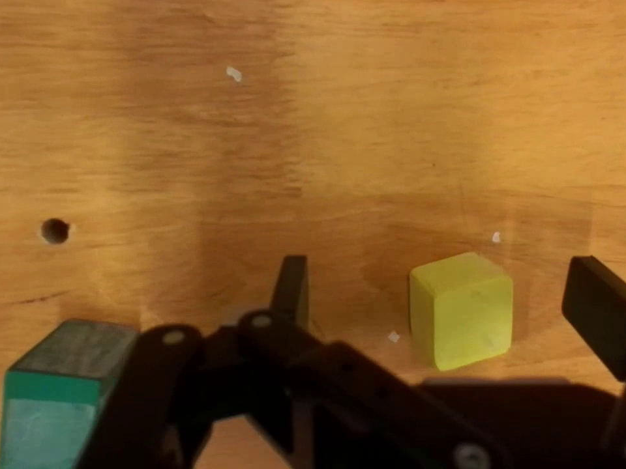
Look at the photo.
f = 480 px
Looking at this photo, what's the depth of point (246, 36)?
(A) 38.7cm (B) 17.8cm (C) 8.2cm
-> B
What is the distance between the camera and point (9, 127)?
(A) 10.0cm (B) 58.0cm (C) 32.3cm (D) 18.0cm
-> D
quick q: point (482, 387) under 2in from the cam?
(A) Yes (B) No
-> B
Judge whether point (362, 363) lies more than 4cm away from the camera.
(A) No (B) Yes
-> B
